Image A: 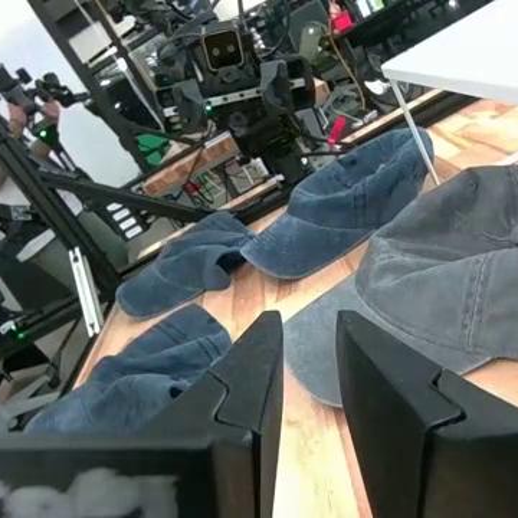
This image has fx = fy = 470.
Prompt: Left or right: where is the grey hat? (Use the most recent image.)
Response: right

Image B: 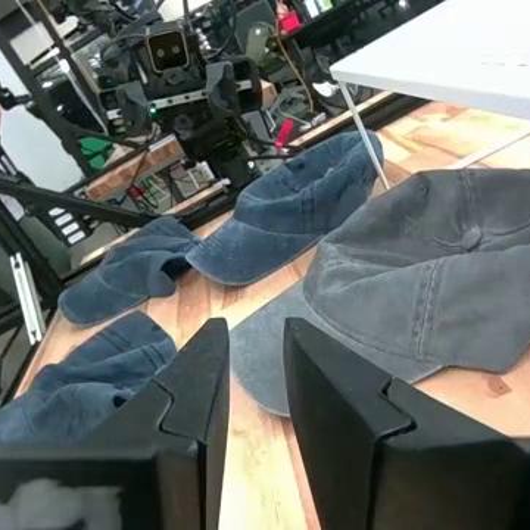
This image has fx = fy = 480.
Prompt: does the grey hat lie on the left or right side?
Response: right

